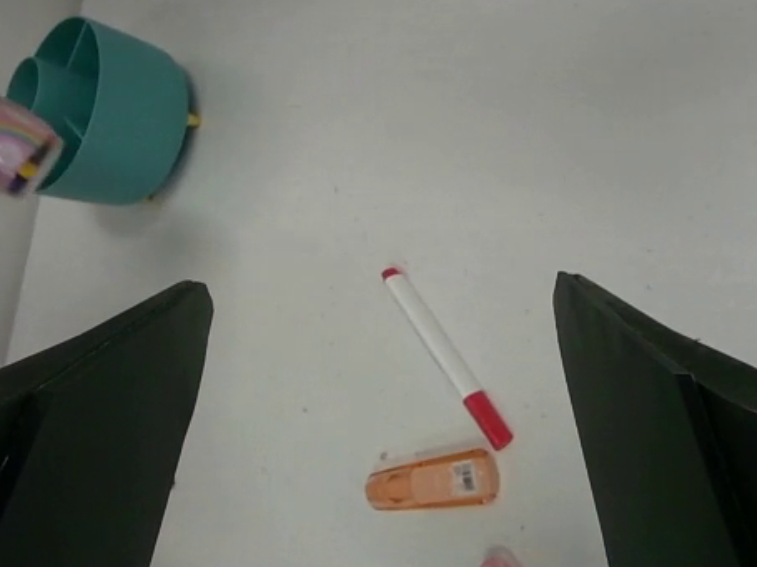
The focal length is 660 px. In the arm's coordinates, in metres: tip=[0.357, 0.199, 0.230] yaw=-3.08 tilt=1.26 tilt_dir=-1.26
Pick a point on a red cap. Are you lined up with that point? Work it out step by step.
Red cap: at (476, 403)
Spot straight below the gripper: (664, 349)
Offset right in the image: about -0.099 m
Offset up in the image: about -0.023 m
Image right, in the arm's axes = (cos(yaw), sin(yaw)) = (cos(-3.08), sin(-3.08)) = (-0.998, -0.062)
Image up, in the arm's axes = (-sin(yaw), cos(yaw)) = (0.062, -0.998)
Move = offset right * image right + offset up * image up = -0.099 * (-0.998, -0.062) + (-0.023) * (0.062, -0.998) = (0.097, 0.029) m
Target = tip + move = (0.357, 0.199) + (0.097, 0.029) = (0.454, 0.228) m
Distance to move = sqrt(0.097^2 + 0.029^2) = 0.101 m
Lined up (within 0.02 m)? 0.101 >= 0.02, so no
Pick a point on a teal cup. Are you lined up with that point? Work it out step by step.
Teal cup: at (110, 90)
Spot straight below the gripper: (664, 349)
Offset right in the image: about -0.346 m
Offset up in the image: about 0.202 m
Image right, in the arm's axes = (cos(yaw), sin(yaw)) = (cos(-3.08), sin(-3.08)) = (-0.998, -0.062)
Image up, in the arm's axes = (-sin(yaw), cos(yaw)) = (0.062, -0.998)
Move = offset right * image right + offset up * image up = -0.346 * (-0.998, -0.062) + 0.202 * (0.062, -0.998) = (0.358, -0.180) m
Target = tip + move = (0.357, 0.199) + (0.358, -0.180) = (0.715, 0.019) m
Distance to move = sqrt(0.358^2 + (-0.180)^2) = 0.401 m
Lined up (within 0.02 m)? 0.401 >= 0.02, so no
